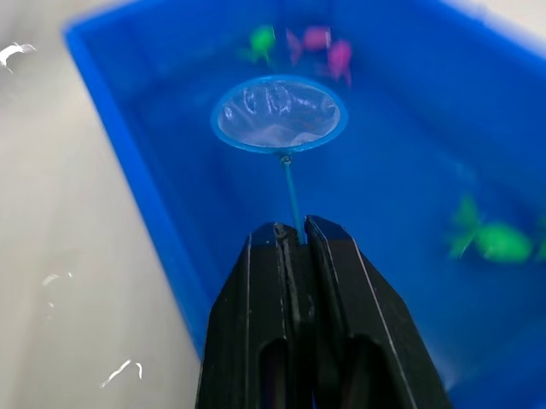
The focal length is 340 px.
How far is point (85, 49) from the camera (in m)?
0.204
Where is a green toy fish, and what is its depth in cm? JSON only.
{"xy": [262, 37], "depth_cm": 25.9}
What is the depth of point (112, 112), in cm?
17.5
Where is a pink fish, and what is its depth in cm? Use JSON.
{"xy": [317, 38], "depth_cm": 25.7}
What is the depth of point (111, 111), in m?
0.175
